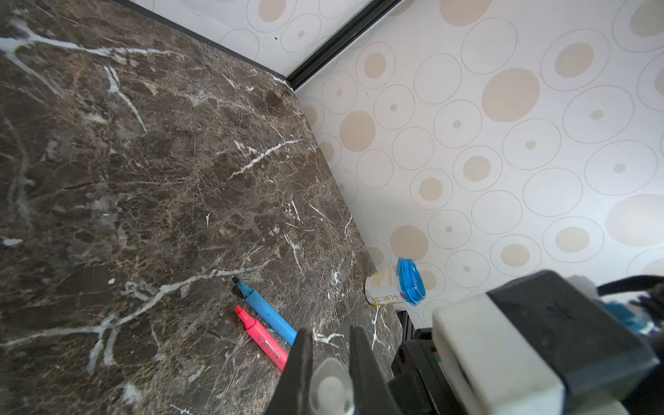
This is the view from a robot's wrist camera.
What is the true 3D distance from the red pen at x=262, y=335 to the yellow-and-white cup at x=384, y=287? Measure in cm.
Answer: About 31.4 centimeters.
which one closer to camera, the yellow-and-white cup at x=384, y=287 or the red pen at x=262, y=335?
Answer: Looks like the red pen.
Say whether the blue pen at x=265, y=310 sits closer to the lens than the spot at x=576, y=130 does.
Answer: Yes.
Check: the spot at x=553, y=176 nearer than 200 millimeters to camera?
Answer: No.
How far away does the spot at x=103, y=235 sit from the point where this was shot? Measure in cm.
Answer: Maybe 18.6 centimeters.
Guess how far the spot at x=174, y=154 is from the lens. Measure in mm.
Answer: 264 millimeters from the camera.
